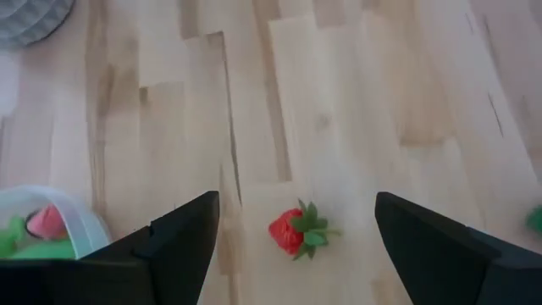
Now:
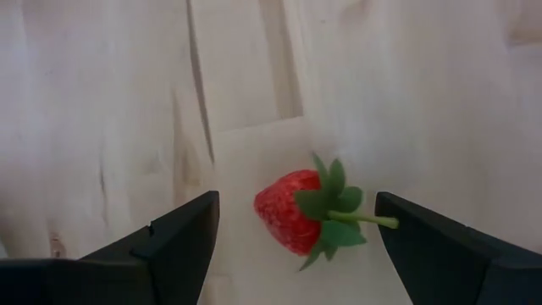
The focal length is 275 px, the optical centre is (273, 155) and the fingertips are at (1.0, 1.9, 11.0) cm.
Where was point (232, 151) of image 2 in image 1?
[254, 200]
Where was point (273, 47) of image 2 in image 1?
[279, 140]
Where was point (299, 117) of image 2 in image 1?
[290, 181]
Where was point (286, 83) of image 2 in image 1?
[286, 161]
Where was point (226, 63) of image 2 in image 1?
[251, 149]
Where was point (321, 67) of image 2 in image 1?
[307, 152]
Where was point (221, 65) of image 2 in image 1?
[248, 149]
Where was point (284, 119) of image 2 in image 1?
[282, 182]
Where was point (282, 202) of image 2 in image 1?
[283, 225]
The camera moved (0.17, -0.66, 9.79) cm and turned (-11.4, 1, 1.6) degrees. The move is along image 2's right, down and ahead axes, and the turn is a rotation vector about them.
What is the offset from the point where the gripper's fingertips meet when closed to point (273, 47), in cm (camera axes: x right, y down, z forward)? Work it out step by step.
In image 1: (279, 140)
Lens distortion: small
Corrected for the turn = (279, 140) rotated by (11.4, -1, -1.6) degrees = (273, 84)
Parallax in y = 84 - 47 = 37 px
Pixels from centre = 84 - 155 = -71 px
Depth = (focal length * move down - pixels from centre * move ahead) / parallax = (275 * (-0.66) - (-71) * 9.79) / 37 = (-181.5 - (-695.09)) / 37 = 513.59 / 37 = 13.9 cm
Right of the camera = (x - centre x) * depth / focal length = (273 - 273) * 13.9 / 275 = 0.0 cm
Down from the camera = (y - centre y) * depth / focal length = (47 - 155) * 13.9 / 275 = -5.5 cm
Offset = (right, down, depth) - fingertips = (0.0, -5.5, 13.9) - (1.0, 1.9, 11.0) = (-1.0, -7.4, 2.9) cm
Between the fingers? no
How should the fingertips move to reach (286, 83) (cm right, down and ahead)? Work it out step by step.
In image 1: (286, 161)
Lens distortion: small, but there's too little parallax to triangulate reliably
Depth: about 13.9 cm
Right of the camera = (x - centre x) * depth / focal length = (286 - 273) * 13.9 / 275 = 0.7 cm
Down from the camera = (y - centre y) * depth / focal length = (83 - 155) * 13.9 / 275 = -3.6 cm
Offset = (right, down, depth) - fingertips = (0.7, -3.6, 13.9) - (1.0, 1.9, 11.0) = (-0.3, -5.5, 2.9) cm
Between the fingers? no
